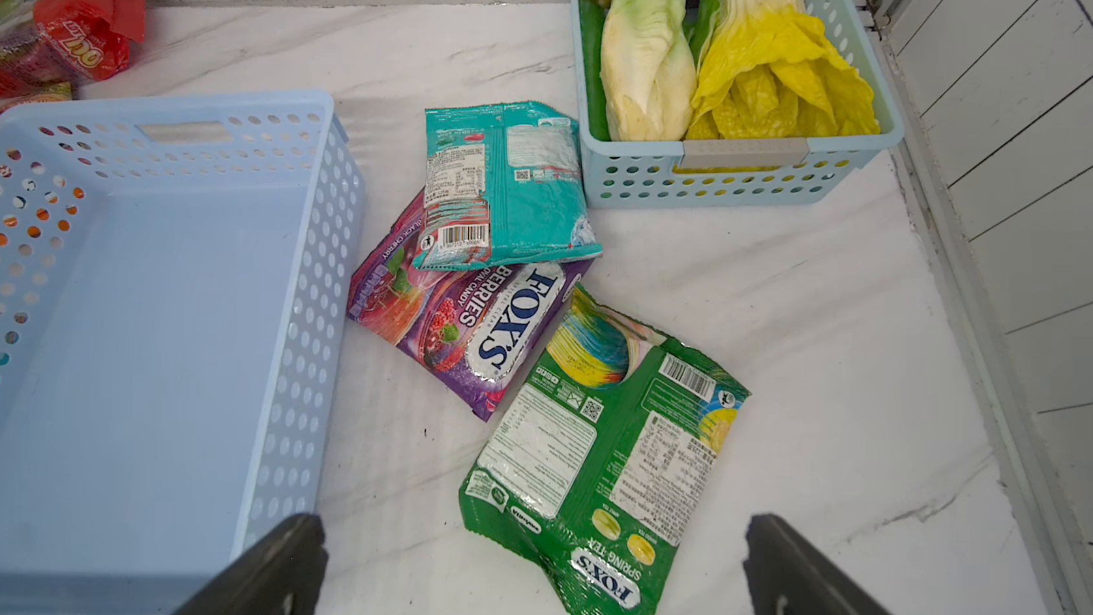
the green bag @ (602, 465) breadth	128 mm
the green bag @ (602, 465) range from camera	274 mm
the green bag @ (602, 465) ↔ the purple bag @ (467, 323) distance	125 mm
